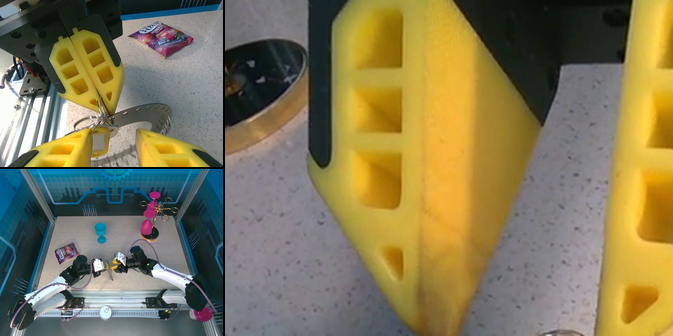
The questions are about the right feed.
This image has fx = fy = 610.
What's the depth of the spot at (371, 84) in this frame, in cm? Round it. 11 cm
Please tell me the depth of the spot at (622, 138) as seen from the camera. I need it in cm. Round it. 8 cm
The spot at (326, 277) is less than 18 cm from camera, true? no
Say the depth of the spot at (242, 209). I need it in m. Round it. 0.45 m
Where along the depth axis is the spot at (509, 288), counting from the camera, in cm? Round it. 33 cm
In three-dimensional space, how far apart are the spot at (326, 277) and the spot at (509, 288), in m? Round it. 0.12 m
